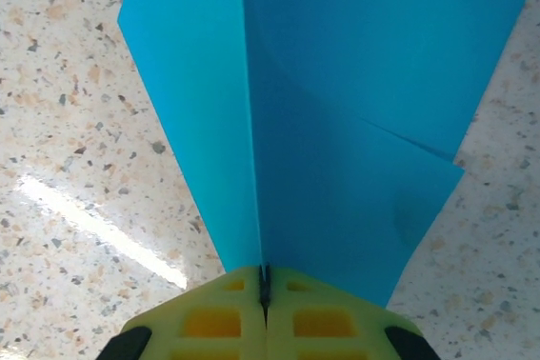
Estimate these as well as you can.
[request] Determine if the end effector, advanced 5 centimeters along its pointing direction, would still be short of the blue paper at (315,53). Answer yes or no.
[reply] no
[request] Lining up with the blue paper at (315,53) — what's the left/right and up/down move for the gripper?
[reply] Translate 1.3 centimeters right and 5.1 centimeters up.
